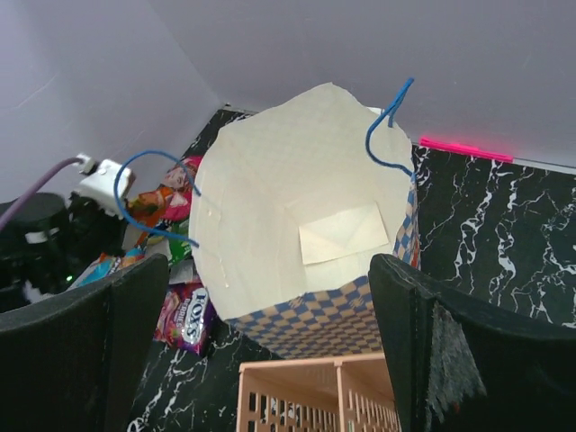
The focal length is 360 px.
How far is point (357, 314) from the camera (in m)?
0.311
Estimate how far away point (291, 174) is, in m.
0.543
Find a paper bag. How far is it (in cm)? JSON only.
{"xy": [292, 215], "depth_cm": 63.2}
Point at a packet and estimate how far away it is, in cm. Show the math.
Location: (184, 324)
Endpoints: (178, 347), (197, 284)
Size in the image = √((197 − 178)² + (347 − 284)²) = 66 px
Actual size ≈ 11.4 cm
Distance = focal length × actual size ÷ size in the image = 360 × 11.4 ÷ 66 = 62.2 cm
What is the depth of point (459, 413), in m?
0.076
